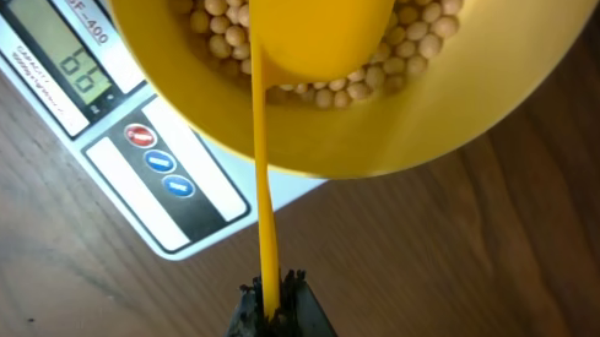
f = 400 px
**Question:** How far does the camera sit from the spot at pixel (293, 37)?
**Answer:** 10.6 cm.

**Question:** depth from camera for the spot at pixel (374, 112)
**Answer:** 13.5 cm.

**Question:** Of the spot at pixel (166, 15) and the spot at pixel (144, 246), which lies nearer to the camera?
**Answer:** The spot at pixel (166, 15).

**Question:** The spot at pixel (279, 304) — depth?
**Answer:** 7.9 cm.

